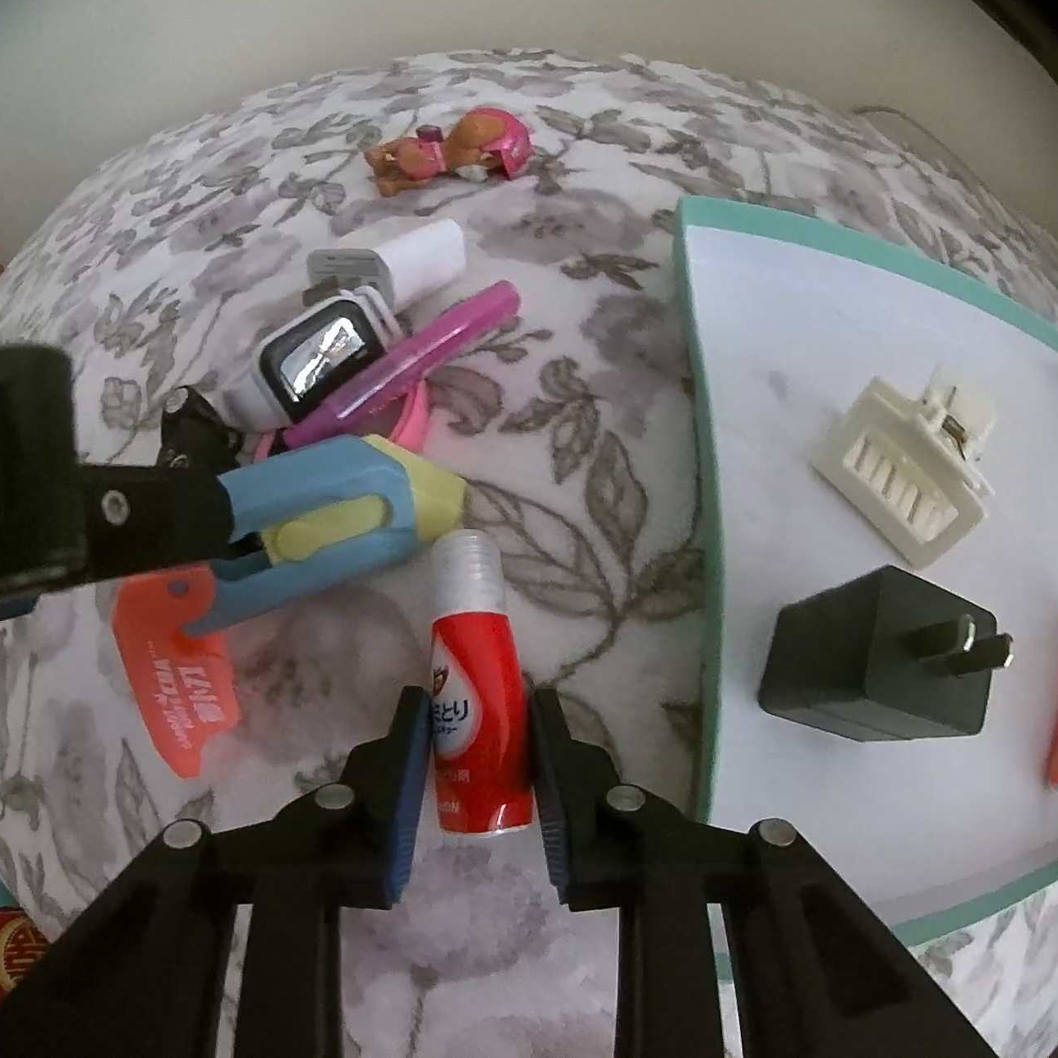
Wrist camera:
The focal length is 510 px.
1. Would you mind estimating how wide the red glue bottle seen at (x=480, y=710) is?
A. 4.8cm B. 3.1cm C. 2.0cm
C.
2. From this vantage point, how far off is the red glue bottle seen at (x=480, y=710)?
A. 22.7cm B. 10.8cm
B.
